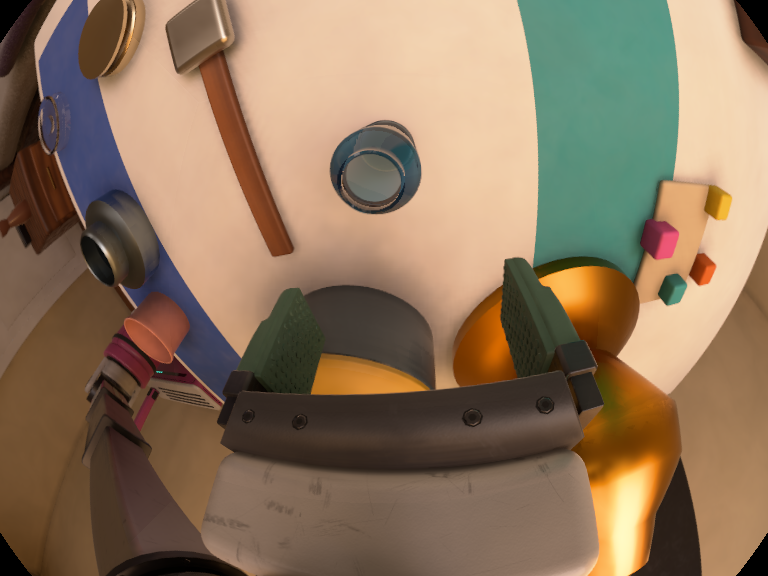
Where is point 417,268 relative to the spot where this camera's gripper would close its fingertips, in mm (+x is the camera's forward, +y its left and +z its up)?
(96, -18, 24)

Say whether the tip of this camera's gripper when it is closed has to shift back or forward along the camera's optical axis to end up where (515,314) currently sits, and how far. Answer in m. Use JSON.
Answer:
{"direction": "back", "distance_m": 0.028}

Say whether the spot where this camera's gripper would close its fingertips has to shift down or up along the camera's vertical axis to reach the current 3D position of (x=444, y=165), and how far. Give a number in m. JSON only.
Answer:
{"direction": "up", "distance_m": 0.091}

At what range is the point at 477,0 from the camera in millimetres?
95

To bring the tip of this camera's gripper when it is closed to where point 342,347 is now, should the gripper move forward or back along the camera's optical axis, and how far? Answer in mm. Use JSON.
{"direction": "forward", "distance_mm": 57}

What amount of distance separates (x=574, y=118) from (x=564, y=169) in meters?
0.04

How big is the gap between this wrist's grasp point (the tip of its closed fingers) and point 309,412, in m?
0.08

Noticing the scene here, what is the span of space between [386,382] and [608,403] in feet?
0.52

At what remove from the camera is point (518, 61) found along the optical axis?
0.12 m

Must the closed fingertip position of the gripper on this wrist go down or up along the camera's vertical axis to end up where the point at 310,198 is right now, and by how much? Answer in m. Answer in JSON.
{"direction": "up", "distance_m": 0.075}

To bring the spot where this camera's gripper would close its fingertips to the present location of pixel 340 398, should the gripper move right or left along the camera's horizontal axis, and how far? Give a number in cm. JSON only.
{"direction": "left", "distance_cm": 2.1}

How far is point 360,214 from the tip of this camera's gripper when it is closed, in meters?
0.10

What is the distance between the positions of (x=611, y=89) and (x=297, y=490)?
273 mm

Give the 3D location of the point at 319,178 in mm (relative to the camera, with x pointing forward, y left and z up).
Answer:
(184, 47, 79)

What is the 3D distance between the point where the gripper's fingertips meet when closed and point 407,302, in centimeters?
12.1

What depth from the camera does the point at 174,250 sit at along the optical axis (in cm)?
23.2

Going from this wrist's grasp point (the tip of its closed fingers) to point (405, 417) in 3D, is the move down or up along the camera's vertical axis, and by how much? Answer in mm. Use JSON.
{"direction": "down", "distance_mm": 23}

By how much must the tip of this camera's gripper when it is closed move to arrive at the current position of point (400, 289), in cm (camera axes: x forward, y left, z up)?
(11.2, -0.5, 0.6)

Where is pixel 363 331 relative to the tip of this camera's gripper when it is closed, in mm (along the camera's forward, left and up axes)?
(72, 25, -25)

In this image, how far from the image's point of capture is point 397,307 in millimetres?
238
